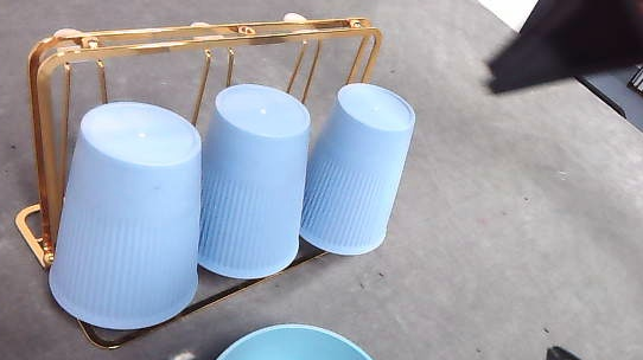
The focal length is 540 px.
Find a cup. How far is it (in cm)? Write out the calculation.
Position in the image: (125, 269)
Edge pixels: (113, 329), (157, 107)
Span in the image = sqrt((157 - 113)^2 + (329 - 107)^2) = 226 px
Actual span ≈ 12.9 cm
Depth = focal length * actual span / span in the image = 540 * 12.9 / 226 = 30.8 cm
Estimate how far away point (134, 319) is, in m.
0.314
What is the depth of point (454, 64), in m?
0.815
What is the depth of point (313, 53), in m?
0.668
